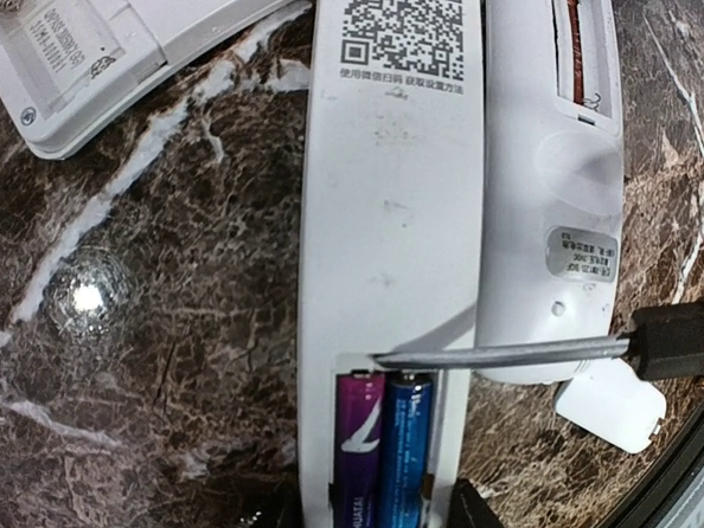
In its own camera frame, must the tool tip rise or drop to point straight at the remote at x=392, y=236? -> Up
What lateral offset separates the remote at x=392, y=236 from the gripper's fingertips? [inches] -> 0.1 in to the right
